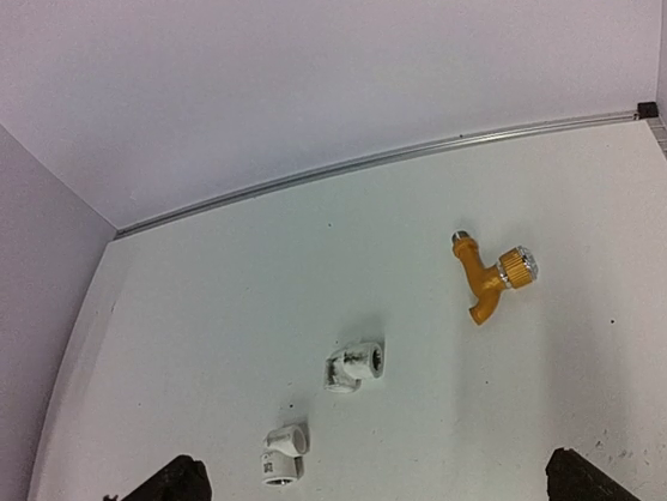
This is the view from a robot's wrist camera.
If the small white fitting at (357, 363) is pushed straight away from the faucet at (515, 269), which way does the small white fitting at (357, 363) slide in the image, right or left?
left
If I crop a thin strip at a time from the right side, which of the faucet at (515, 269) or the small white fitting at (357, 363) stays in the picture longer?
the small white fitting
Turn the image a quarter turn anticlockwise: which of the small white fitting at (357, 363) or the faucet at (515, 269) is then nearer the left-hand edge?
the faucet
